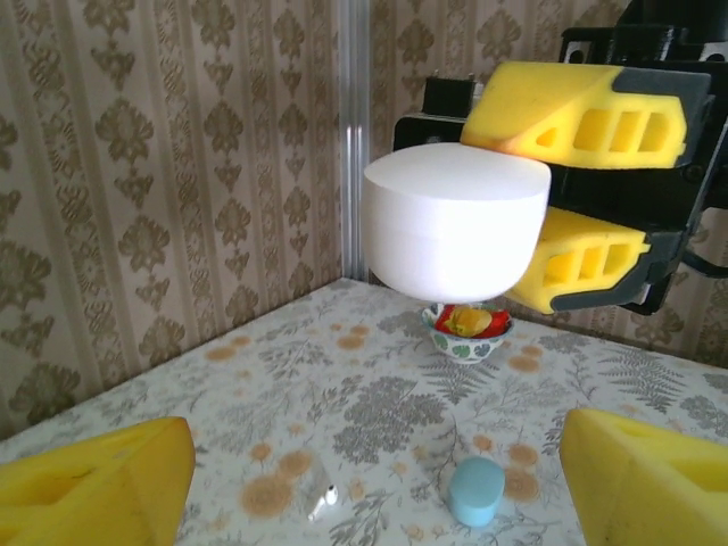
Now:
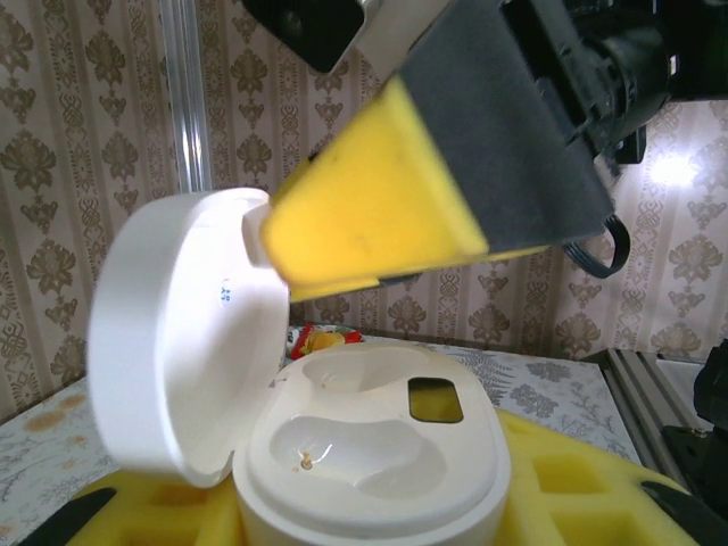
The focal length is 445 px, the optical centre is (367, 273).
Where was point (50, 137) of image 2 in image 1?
[240, 106]
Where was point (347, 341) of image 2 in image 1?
[494, 321]
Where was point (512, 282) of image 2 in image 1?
[693, 279]
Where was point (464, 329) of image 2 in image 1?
[624, 325]
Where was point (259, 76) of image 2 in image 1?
[425, 47]
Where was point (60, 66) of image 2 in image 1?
[253, 43]
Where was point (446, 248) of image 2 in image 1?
moved
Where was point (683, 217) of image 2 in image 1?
out of view
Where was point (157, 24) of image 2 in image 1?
[333, 0]
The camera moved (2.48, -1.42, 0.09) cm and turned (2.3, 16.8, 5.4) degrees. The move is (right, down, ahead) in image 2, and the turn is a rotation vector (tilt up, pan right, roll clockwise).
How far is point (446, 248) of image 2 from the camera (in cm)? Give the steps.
Same point in image 1: it moved, so can't triangulate
Depth by eye ≈ 7.7 cm
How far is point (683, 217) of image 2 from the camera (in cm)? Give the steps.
Same point in image 1: out of view, so can't triangulate
Depth by eye ≈ 62.8 cm
